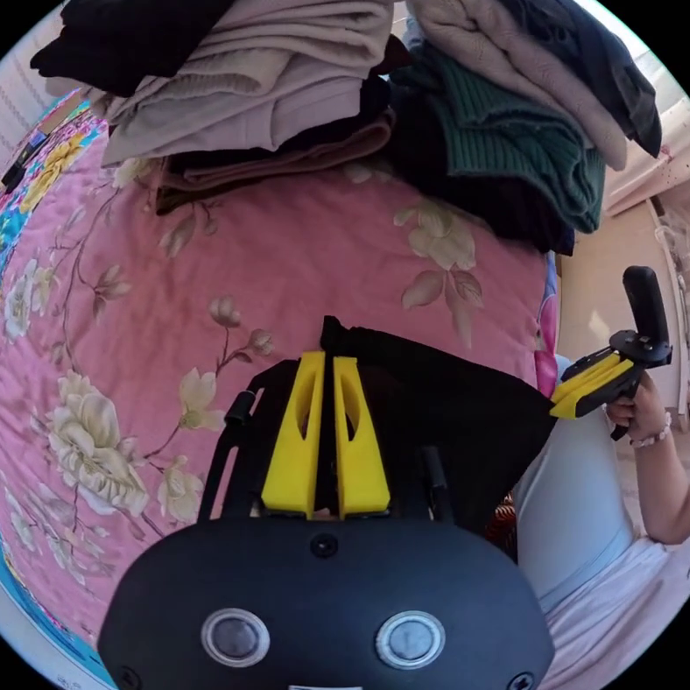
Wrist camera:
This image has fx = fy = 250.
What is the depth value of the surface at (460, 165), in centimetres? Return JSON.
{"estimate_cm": 19}
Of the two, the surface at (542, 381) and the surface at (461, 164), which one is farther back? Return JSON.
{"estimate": "surface at (542, 381)"}
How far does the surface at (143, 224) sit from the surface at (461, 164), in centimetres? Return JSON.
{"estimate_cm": 38}
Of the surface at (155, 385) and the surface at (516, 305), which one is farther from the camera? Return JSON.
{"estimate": "surface at (516, 305)"}
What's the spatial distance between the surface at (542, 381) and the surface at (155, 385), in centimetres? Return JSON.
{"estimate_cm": 48}
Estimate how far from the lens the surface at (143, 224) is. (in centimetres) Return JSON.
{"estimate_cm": 23}
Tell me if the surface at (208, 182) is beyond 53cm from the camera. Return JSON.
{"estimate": false}
